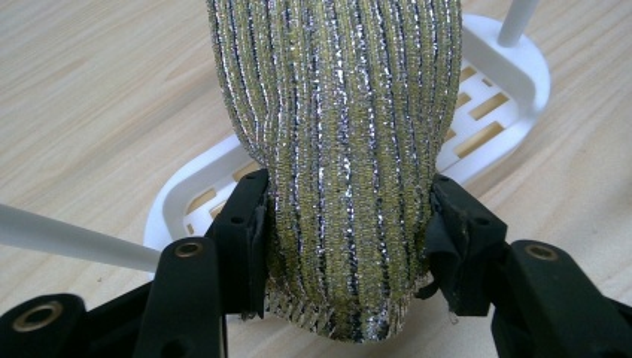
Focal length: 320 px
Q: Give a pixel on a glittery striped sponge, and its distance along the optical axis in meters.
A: column 336, row 149, 0.08 m
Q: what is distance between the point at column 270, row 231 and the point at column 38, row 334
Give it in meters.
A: 0.05 m
